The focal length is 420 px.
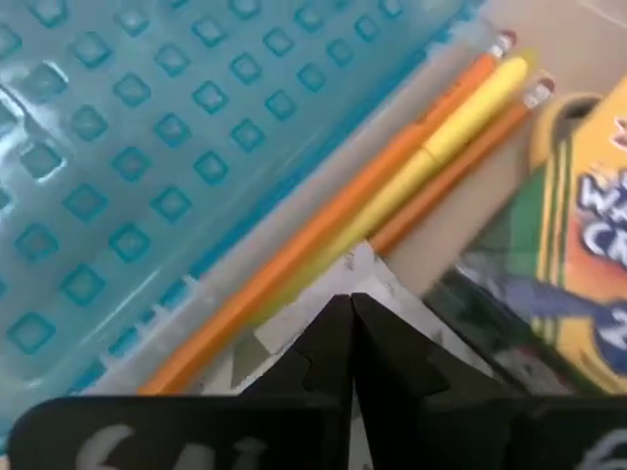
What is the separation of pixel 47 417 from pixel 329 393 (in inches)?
1.38

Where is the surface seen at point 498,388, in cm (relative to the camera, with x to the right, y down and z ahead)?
(2.6, 2.2, 6.0)

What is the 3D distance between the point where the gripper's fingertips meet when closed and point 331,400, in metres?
0.074

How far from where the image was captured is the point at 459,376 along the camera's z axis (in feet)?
0.208

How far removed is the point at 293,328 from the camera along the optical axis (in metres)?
0.118

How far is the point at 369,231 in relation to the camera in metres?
0.131

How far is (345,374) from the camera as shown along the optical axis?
0.066 meters

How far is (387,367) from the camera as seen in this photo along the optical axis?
0.071 metres

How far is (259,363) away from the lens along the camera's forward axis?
0.115 meters

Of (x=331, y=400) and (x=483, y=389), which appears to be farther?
(x=483, y=389)

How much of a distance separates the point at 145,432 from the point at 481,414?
3.1 centimetres

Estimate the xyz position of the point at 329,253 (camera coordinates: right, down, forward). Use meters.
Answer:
(0.005, 0.006, 0.127)

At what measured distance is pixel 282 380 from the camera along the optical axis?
6.2 centimetres

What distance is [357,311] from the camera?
0.304 ft

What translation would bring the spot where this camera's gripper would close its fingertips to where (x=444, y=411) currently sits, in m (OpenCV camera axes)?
(0.007, 0.001, -0.060)

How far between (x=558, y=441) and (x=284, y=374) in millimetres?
38

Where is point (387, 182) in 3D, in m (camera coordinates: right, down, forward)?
(0.023, -0.017, 0.135)

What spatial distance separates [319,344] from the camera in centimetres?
7.5

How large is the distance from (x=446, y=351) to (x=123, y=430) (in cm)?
5.4

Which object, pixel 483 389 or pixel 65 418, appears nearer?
pixel 65 418
